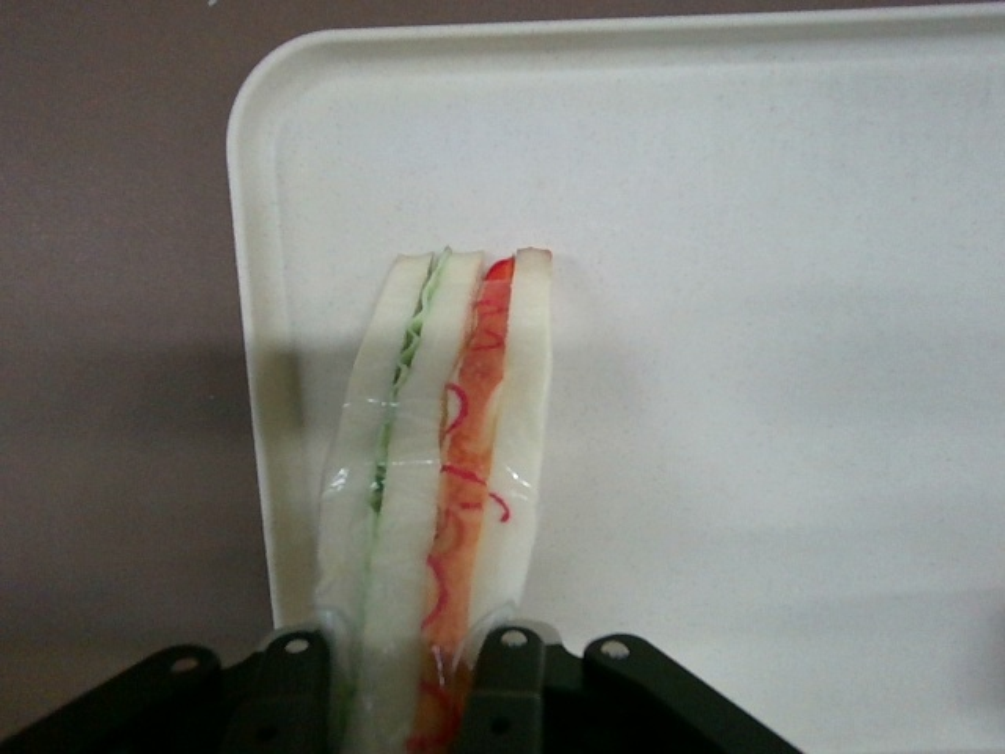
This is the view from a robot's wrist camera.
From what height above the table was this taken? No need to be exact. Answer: 20cm
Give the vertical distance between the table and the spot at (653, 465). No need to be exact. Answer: 0cm
